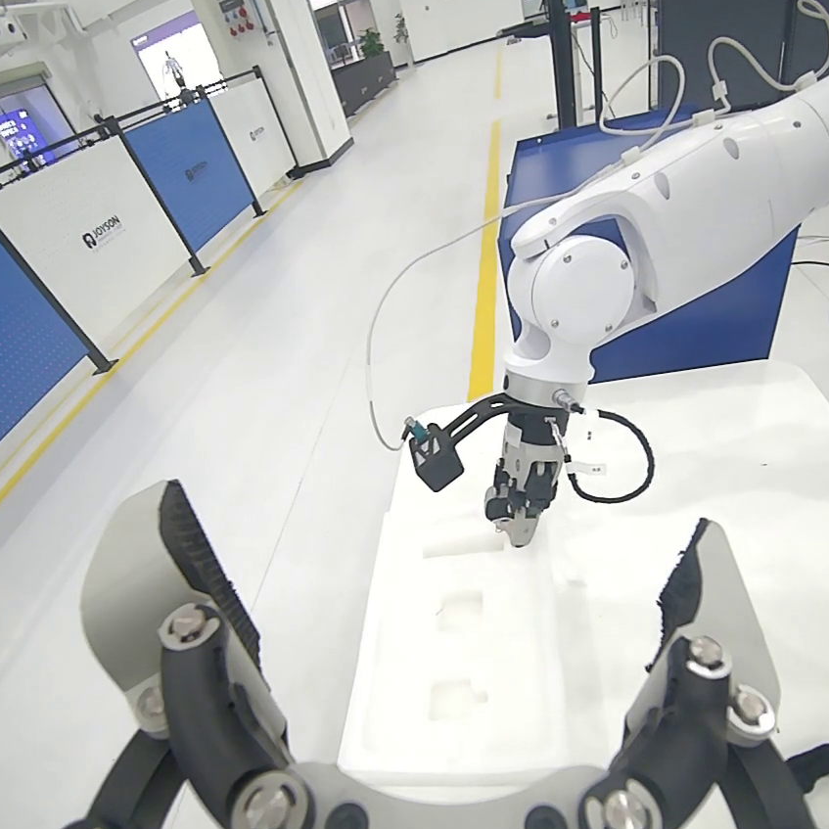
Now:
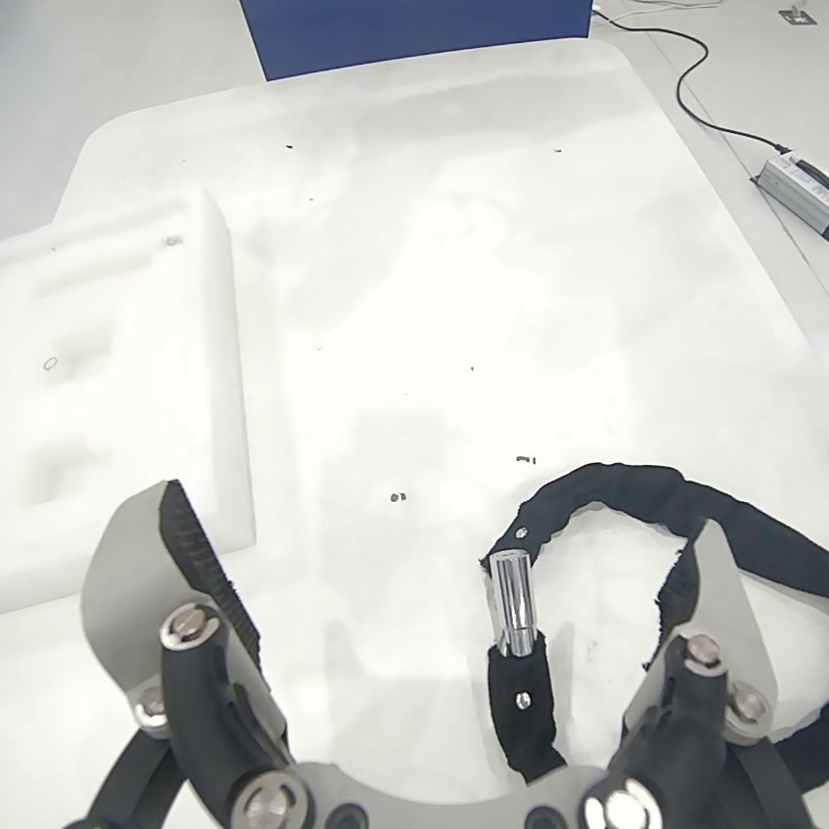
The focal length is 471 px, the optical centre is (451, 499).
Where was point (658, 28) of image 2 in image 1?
[807, 261]
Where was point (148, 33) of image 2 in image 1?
[381, 284]
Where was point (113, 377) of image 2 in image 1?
[481, 634]
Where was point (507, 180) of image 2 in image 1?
[731, 492]
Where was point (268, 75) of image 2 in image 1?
hidden
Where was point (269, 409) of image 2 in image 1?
[577, 665]
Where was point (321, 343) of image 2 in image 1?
[608, 616]
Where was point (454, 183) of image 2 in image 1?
[690, 493]
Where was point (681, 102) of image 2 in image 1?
out of view
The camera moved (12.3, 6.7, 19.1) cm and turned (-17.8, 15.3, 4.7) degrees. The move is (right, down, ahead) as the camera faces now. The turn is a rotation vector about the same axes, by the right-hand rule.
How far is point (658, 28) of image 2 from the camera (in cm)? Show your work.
Match in image 1: (807, 261)
Lens distortion: too large to triangulate
Depth ≈ 164.8 cm
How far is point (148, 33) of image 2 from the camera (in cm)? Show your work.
Match in image 1: (381, 284)
Lens distortion: too large to triangulate
Depth ≈ 185.4 cm
